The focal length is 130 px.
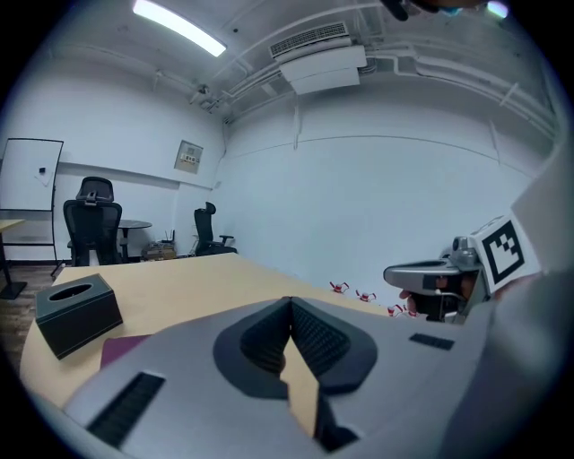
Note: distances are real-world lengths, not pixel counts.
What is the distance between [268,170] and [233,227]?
1096mm

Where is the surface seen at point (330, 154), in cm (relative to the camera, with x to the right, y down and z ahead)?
(50.3, -87.1, 139.8)

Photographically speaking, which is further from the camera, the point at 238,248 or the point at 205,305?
the point at 238,248

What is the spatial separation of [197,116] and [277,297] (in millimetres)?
3170

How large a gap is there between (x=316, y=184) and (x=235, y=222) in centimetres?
144.6

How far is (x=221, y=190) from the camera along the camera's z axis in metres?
2.427

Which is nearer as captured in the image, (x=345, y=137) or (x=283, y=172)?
(x=345, y=137)

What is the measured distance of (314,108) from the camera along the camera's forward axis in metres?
1.492

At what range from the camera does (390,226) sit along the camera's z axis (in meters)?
1.086

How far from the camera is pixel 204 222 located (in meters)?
1.737

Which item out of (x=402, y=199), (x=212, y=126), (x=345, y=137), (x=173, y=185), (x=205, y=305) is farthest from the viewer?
(x=212, y=126)

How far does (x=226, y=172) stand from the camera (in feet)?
7.810

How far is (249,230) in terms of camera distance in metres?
2.014

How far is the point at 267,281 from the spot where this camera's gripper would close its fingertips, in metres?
0.555

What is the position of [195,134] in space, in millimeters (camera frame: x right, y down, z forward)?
(-1679, -1767, 1912)

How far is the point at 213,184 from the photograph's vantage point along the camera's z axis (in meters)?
2.498

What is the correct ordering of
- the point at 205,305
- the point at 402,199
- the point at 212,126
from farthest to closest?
1. the point at 212,126
2. the point at 402,199
3. the point at 205,305

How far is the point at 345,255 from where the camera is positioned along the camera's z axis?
1.307 metres

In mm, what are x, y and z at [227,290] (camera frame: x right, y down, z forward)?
(-232, 235, 478)

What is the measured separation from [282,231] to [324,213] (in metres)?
0.568

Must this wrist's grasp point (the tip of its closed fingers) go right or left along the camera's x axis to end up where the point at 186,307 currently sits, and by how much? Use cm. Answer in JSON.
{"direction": "left", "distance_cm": 31.0}

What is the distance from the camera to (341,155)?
133.5cm

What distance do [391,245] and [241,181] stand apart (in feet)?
7.399

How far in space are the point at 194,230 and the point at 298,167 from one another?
226.0 centimetres

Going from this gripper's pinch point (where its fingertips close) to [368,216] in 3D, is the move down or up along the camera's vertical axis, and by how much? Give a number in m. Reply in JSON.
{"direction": "up", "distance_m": 0.186}

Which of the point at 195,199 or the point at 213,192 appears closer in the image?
the point at 195,199

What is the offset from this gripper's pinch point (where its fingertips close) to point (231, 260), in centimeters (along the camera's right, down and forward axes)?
(-35.9, 14.1, 70.9)
